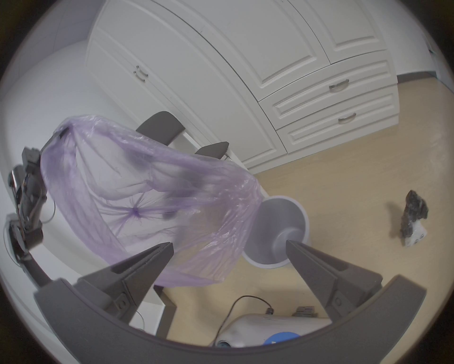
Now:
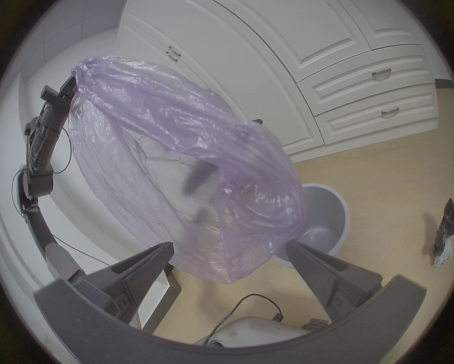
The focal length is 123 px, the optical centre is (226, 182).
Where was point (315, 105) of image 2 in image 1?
[276, 120]
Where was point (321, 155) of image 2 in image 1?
[285, 162]
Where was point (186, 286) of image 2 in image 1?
[180, 302]
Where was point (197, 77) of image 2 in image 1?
[165, 98]
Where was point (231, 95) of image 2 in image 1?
[198, 115]
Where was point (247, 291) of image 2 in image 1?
[237, 294]
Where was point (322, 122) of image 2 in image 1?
[283, 134]
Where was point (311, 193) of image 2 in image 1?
[276, 203]
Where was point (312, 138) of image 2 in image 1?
[276, 149]
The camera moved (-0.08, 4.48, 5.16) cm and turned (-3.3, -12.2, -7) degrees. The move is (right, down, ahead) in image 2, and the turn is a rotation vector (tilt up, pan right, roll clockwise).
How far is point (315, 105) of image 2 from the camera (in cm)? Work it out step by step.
Same point in image 1: (276, 120)
Lens distortion: too large to triangulate
Depth by eye ~ 44.1 cm
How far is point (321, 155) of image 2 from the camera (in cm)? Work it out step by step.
Same point in image 1: (285, 162)
Lens distortion: too large to triangulate
Depth by eye ~ 62.3 cm
